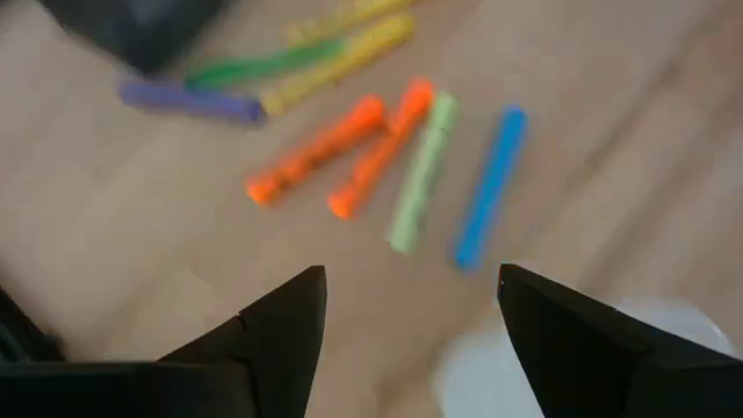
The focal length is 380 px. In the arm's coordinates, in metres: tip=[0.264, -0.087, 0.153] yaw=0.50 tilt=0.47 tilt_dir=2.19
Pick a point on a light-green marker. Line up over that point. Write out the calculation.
Light-green marker: pixel (423, 172)
Going straight down, the gripper lands at: (403, 264)
Offset right in the picture ~ 0.015 m
Offset up in the picture ~ 0.069 m
Picture right, in the arm's axes = (cos(yaw), sin(yaw)) = (cos(0.50), sin(0.50)) = (0.878, 0.479)
Picture up, in the arm's axes = (-sin(yaw), cos(yaw)) = (-0.479, 0.878)
Move = offset right * picture right + offset up * picture up = 0.015 * (0.878, 0.479) + 0.069 * (-0.479, 0.878) = (-0.020, 0.068) m
New position = tip + move = (0.264, -0.087) + (-0.020, 0.068) = (0.244, -0.019) m
Length of the move = sqrt((-0.020)**2 + 0.068**2) = 0.071 m
Lined up to begin with (within 0.02 m)? 0.071 >= 0.02, so no
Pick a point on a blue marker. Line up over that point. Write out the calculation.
Blue marker: pixel (490, 185)
Going straight down, the gripper lands at: (403, 264)
Offset right in the picture ~ 0.065 m
Offset up in the picture ~ 0.058 m
Picture right, in the arm's axes = (cos(yaw), sin(yaw)) = (cos(0.50), sin(0.50)) = (0.878, 0.479)
Picture up, in the arm's axes = (-sin(yaw), cos(yaw)) = (-0.479, 0.878)
Move = offset right * picture right + offset up * picture up = 0.065 * (0.878, 0.479) + 0.058 * (-0.479, 0.878) = (0.029, 0.082) m
New position = tip + move = (0.264, -0.087) + (0.029, 0.082) = (0.293, -0.005) m
Length of the move = sqrt(0.029**2 + 0.082**2) = 0.087 m
Lined up to begin with (within 0.02 m)? 0.087 >= 0.02, so no
